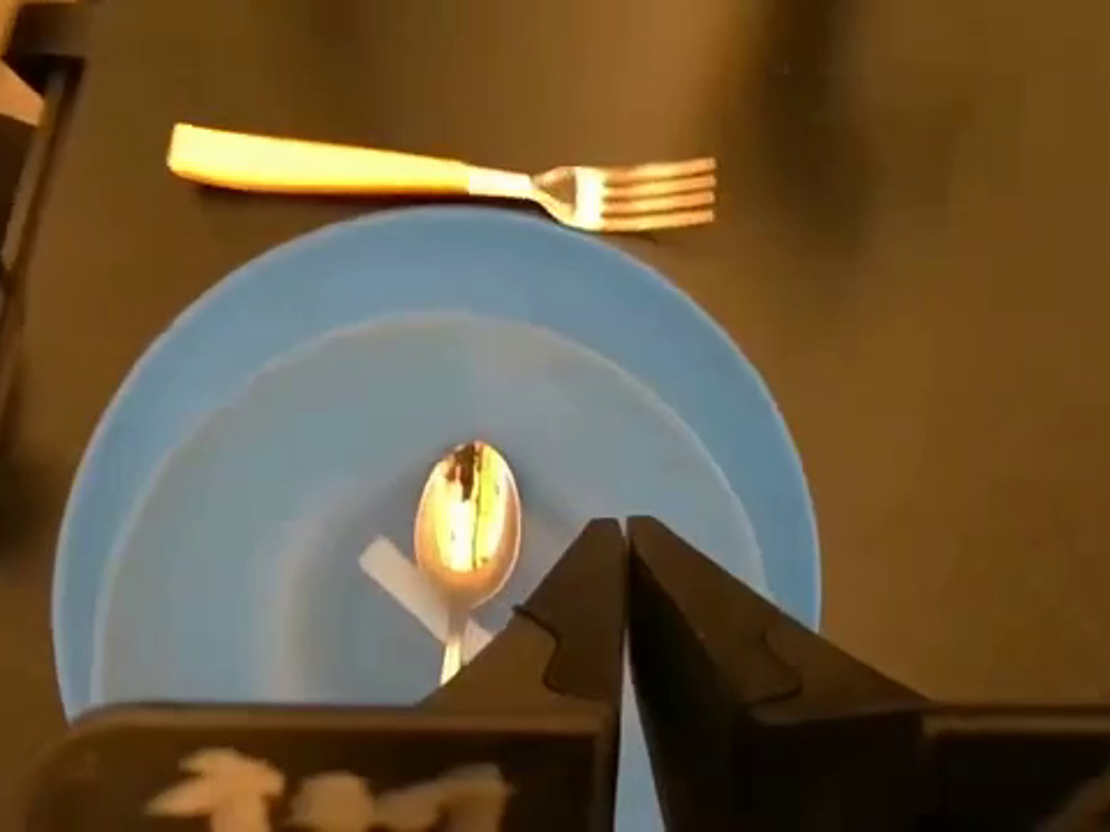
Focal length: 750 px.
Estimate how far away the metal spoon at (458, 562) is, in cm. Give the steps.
Physical size ≈ 3.2 cm
Edges: (417, 562), (514, 562)
Apparent size = 514 - 417 = 97 px
Depth = focal length · physical size / apparent size = 750 · 3.2 / 97 = 24.7 cm
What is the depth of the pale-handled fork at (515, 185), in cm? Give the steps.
Physical size ≈ 21.1 cm
Edges: (167, 163), (714, 198)
Apparent size = √((714 - 167)² + (198 - 163)²) = 548 px
Depth = focal length · physical size / apparent size = 750 · 21.1 / 548 = 28.9 cm
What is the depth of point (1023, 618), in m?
0.262
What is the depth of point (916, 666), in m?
0.259
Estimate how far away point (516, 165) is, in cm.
29.4
